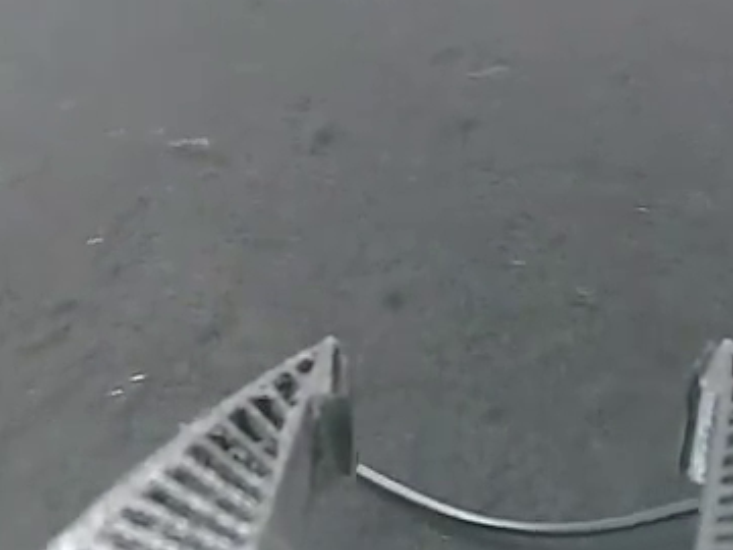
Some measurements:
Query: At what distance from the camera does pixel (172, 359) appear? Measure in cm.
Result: 27.5 cm
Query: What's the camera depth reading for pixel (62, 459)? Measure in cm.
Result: 26.0 cm
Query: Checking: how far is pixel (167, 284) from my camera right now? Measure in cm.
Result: 29.3 cm
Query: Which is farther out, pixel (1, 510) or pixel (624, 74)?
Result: pixel (624, 74)
